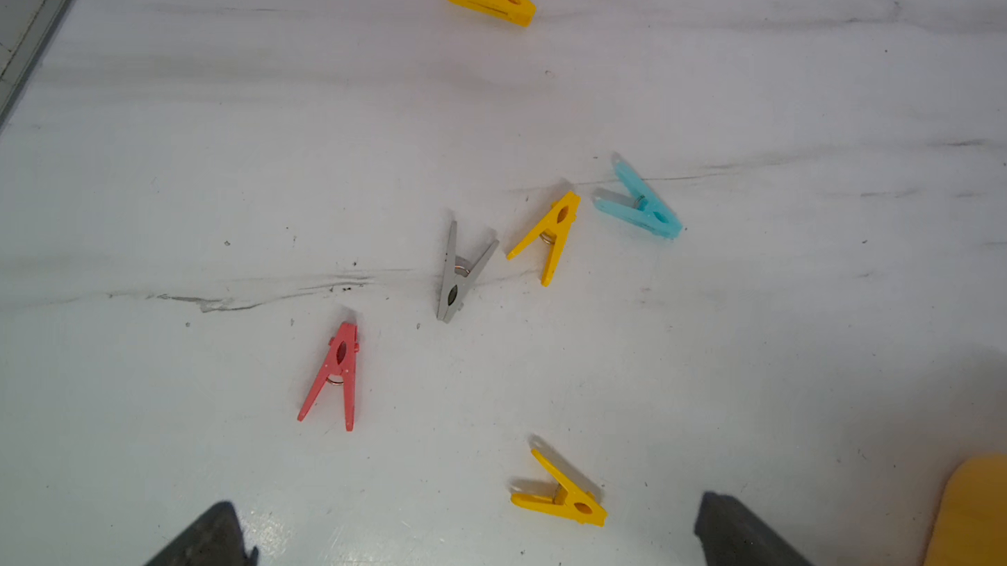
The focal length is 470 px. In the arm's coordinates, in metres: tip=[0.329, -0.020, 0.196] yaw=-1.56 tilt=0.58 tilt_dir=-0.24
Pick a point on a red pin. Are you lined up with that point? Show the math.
Red pin: pixel (338, 367)
Spot straight below the gripper: (404, 371)
Gap right in the image ~ -0.037 m
Gap up in the image ~ 0.005 m
Image right, in the arm's axes = (cos(yaw), sin(yaw)) = (cos(-1.56), sin(-1.56)) = (0.011, -1.000)
Image up, in the arm's axes = (-sin(yaw), cos(yaw)) = (1.000, 0.011)
Move = gap right * image right + gap up * image up = -0.037 * (0.011, -1.000) + 0.005 * (1.000, 0.011) = (0.005, 0.037) m
New position = tip + move = (0.329, -0.020) + (0.005, 0.037) = (0.334, 0.017) m
Distance to move = sqrt(0.005**2 + 0.037**2) = 0.037 m
Lined up (within 0.02 m)? 0.037 >= 0.02, so no
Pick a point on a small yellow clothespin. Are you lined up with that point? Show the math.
Small yellow clothespin: pixel (574, 503)
Spot straight below the gripper: (404, 371)
Gap right in the image ~ 0.098 m
Gap up in the image ~ -0.071 m
Image right, in the arm's axes = (cos(yaw), sin(yaw)) = (cos(-1.56), sin(-1.56)) = (0.011, -1.000)
Image up, in the arm's axes = (-sin(yaw), cos(yaw)) = (1.000, 0.011)
Move = gap right * image right + gap up * image up = 0.098 * (0.011, -1.000) + (-0.071) * (1.000, 0.011) = (-0.070, -0.099) m
New position = tip + move = (0.329, -0.020) + (-0.070, -0.099) = (0.259, -0.119) m
Distance to move = sqrt((-0.070)**2 + (-0.099)**2) = 0.121 m
Lined up (within 0.02 m)? 0.121 >= 0.02, so no
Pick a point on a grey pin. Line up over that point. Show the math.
Grey pin: pixel (459, 272)
Spot straight below the gripper: (404, 371)
Gap right in the image ~ 0.033 m
Gap up in the image ~ 0.055 m
Image right, in the arm's axes = (cos(yaw), sin(yaw)) = (cos(-1.56), sin(-1.56)) = (0.011, -1.000)
Image up, in the arm's axes = (-sin(yaw), cos(yaw)) = (1.000, 0.011)
Move = gap right * image right + gap up * image up = 0.033 * (0.011, -1.000) + 0.055 * (1.000, 0.011) = (0.055, -0.032) m
New position = tip + move = (0.329, -0.020) + (0.055, -0.032) = (0.384, -0.052) m
Distance to move = sqrt(0.055**2 + (-0.032)**2) = 0.064 m
Already lined up (within 0.02 m)? 0.064 >= 0.02, so no
